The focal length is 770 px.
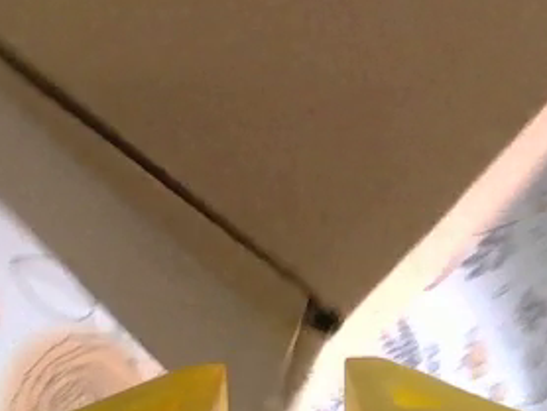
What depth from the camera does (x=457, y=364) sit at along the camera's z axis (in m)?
0.296

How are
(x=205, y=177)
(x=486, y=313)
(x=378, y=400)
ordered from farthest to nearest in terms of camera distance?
(x=486, y=313)
(x=205, y=177)
(x=378, y=400)

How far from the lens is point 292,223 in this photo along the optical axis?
0.106 meters

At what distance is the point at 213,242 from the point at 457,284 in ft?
0.692

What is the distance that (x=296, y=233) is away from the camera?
0.345ft

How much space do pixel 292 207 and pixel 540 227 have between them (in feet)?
0.826

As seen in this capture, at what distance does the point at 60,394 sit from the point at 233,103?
0.119 metres

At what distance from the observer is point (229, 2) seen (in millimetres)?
130

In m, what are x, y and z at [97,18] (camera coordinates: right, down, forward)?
(-0.029, -0.031, 0.124)

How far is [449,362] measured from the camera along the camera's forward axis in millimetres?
294

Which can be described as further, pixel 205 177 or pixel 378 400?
pixel 205 177

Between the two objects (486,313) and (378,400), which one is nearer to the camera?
(378,400)

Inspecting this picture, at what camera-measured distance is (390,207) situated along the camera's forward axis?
0.110 m

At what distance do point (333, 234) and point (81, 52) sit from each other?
0.050m

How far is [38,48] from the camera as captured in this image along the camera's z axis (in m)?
0.119

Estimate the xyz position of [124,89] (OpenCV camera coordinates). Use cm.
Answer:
(-2.3, -1.8, 11.6)

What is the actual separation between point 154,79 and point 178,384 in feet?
0.166

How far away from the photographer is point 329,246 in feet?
0.342

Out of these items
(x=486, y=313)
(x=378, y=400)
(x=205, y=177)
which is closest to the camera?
(x=378, y=400)

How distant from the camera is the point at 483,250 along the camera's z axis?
1.010 feet

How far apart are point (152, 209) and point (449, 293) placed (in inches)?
8.22

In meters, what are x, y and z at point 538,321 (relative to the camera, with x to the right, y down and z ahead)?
(0.111, 0.048, 0.328)
